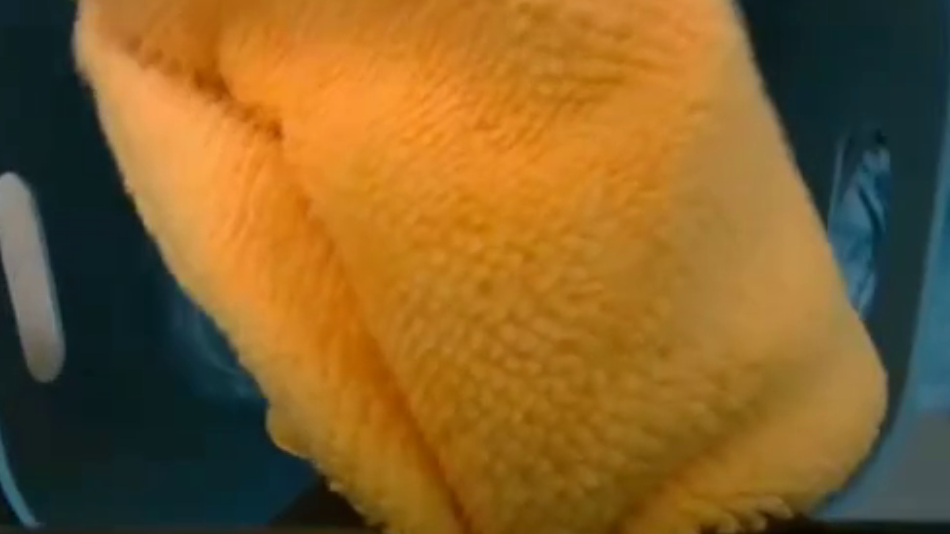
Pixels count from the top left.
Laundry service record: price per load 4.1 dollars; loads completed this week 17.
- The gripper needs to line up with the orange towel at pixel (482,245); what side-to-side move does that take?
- 0.005 m to the left
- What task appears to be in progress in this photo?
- Possibly handling or folding a cloth.
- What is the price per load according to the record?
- 4.1 dollars
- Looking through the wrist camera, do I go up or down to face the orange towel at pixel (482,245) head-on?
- up
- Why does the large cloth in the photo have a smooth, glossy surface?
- It does not; its surface is fuzzy.
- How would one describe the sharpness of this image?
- Rather soft and slightly blurry.
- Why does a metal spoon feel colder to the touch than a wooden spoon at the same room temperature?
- Metal conducts heat away from the skin more quickly than wood does.
